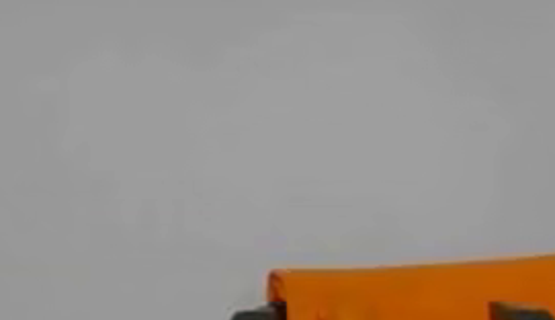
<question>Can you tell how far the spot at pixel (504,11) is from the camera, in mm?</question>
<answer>578 millimetres</answer>
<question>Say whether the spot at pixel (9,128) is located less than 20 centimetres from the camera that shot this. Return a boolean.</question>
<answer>false</answer>
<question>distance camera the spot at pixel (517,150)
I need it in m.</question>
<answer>0.410 metres</answer>
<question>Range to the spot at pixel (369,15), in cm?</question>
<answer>53.7 centimetres</answer>
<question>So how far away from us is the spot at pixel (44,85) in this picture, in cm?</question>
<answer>41.2 centimetres</answer>
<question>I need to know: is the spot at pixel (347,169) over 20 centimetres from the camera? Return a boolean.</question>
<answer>true</answer>
